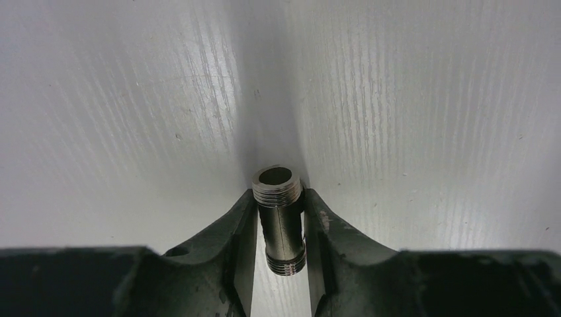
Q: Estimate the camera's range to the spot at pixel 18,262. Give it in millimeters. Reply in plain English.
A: The spot at pixel 18,262 has a depth from the camera of 34 mm.
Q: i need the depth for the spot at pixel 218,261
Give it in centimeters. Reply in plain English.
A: In camera coordinates, the spot at pixel 218,261 has a depth of 6.9 cm.
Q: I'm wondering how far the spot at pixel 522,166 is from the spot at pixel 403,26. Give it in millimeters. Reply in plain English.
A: Taking depth into account, the spot at pixel 403,26 and the spot at pixel 522,166 are 97 mm apart.
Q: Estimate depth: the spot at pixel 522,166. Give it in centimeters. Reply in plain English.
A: The spot at pixel 522,166 has a depth from the camera of 14.2 cm.
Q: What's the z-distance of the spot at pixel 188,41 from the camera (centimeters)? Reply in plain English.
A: From the lens, the spot at pixel 188,41 is about 11.3 cm away.
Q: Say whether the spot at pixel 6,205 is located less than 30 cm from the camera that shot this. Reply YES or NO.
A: YES.
